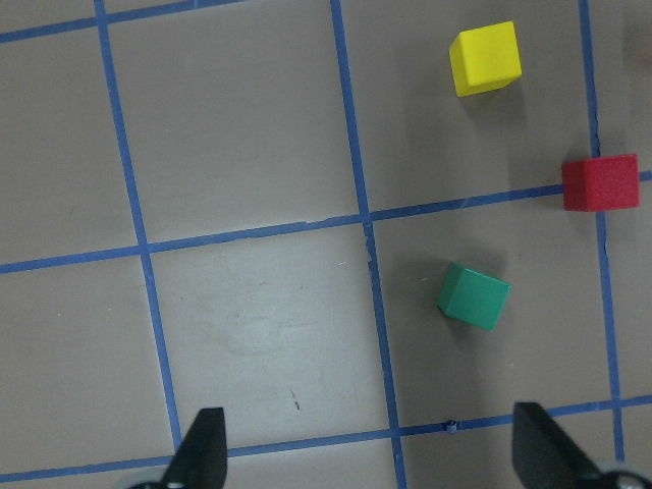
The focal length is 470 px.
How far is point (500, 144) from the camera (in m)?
0.485
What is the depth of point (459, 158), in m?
0.487
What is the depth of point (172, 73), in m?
0.485
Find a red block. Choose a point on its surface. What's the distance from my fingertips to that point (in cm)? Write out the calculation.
Where the fingertips would meet: at (365, 415), depth ≈ 16.0 cm
Red block: at (598, 183), depth ≈ 43.8 cm
Forward = object depth - fingertip depth = 43.8 - 16.0 = 27.8 cm
Right of the fingertips ≈ 23.8 cm
Down from the fingertips ≈ -11.6 cm
Distance = √(forward² + right² + down²) = √(27.8² + 23.8² + (-11.6)²) = 38.4 cm
